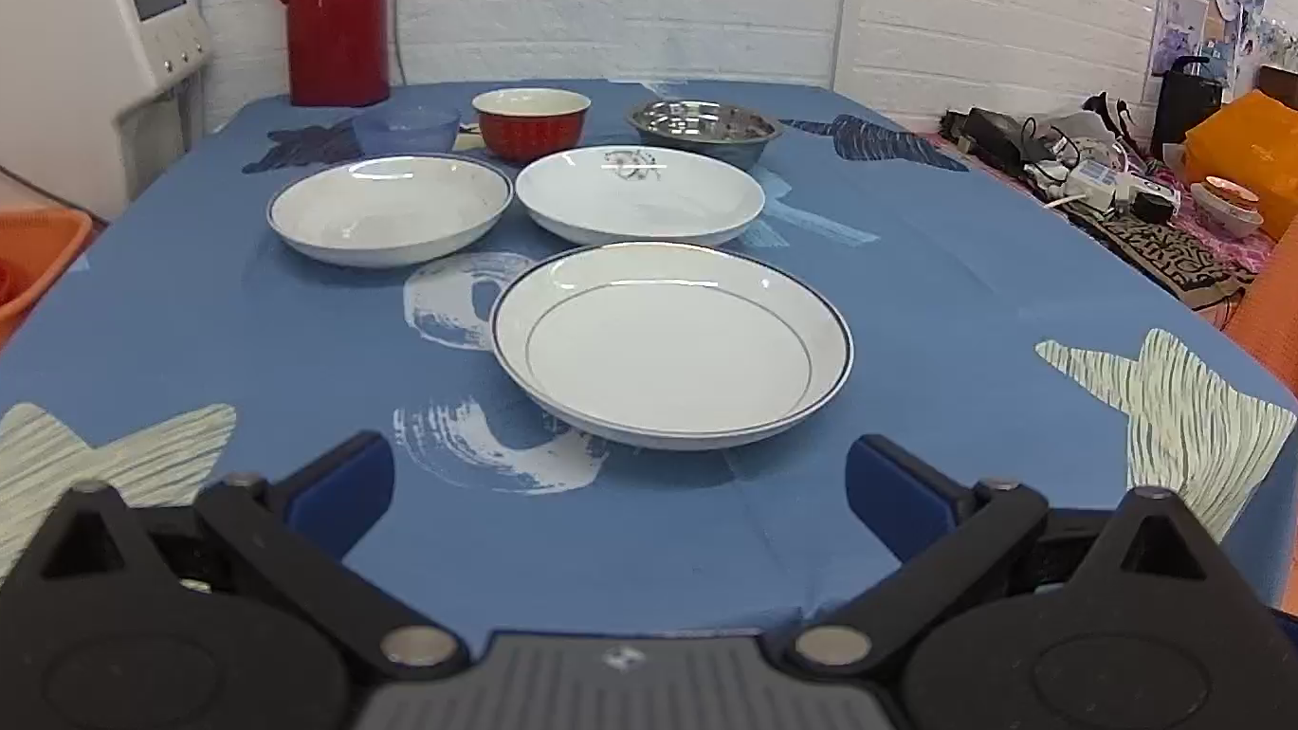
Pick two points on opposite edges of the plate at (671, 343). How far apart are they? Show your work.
Real size ≈ 17.7 cm
Opposite edges: (491, 346), (853, 346)
Apparent size = 853 − 491 = 362 px
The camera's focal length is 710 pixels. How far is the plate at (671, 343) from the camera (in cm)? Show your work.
Distance from the camera = focal length × real size ÷ apparent size = 710 × 17.7 ÷ 362 = 34.7 cm
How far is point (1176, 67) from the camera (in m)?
1.246
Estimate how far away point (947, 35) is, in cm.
110.5
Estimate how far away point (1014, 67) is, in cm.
116.1
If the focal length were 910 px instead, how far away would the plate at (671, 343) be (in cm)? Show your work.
Distance from the camera = focal length × real size ÷ apparent size = 910 × 17.7 ÷ 362 = 44.5 cm
